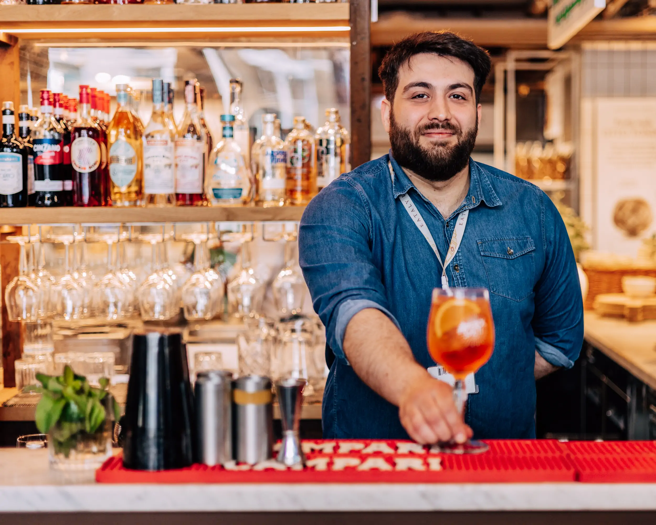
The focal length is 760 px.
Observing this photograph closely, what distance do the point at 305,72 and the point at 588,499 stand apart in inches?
73.1

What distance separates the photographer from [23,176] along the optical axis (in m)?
2.13

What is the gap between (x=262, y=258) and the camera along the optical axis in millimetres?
2629

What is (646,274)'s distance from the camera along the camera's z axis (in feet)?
13.6

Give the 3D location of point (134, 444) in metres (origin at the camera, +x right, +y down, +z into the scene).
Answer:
(-0.29, 0.27, 1.14)

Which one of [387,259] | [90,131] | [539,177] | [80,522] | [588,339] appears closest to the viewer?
[80,522]

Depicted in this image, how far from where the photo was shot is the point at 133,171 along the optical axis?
2.11m

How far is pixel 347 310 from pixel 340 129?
103cm

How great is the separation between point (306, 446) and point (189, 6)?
129cm

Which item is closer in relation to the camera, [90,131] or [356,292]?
[356,292]

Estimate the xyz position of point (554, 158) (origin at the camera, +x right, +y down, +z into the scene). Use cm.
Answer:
(153, -70, 515)

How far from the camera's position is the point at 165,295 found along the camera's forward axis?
7.18 feet

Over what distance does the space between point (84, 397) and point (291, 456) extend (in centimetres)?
33

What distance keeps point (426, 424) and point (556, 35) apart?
2731 mm

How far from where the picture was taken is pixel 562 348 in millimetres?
1854

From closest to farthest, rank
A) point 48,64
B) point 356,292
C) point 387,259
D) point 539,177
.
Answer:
1. point 356,292
2. point 387,259
3. point 48,64
4. point 539,177

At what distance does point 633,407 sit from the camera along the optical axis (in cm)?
287

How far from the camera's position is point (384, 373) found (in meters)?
1.26

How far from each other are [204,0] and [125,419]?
1.33 m

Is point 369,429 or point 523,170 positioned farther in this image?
point 523,170

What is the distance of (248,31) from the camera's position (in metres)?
2.36

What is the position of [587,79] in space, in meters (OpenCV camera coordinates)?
(1.74, -1.23, 5.10)

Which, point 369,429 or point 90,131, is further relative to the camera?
point 90,131
